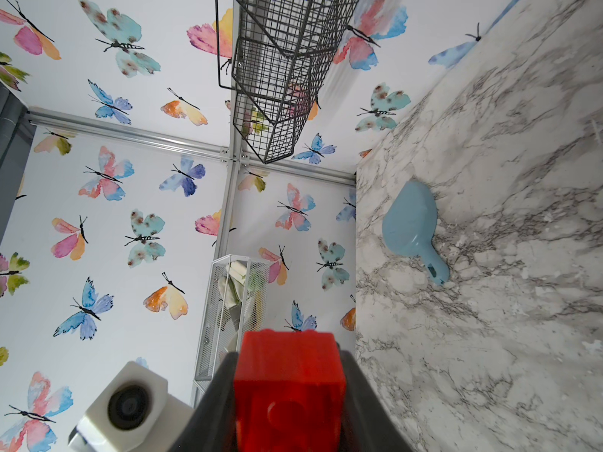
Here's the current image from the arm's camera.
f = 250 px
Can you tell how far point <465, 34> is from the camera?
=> Roughly 437 mm
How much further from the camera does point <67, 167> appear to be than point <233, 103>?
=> Roughly 119 mm
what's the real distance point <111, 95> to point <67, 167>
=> Roughly 240 mm
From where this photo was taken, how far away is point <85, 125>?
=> Roughly 655 mm
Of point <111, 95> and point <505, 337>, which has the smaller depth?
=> Point <505, 337>
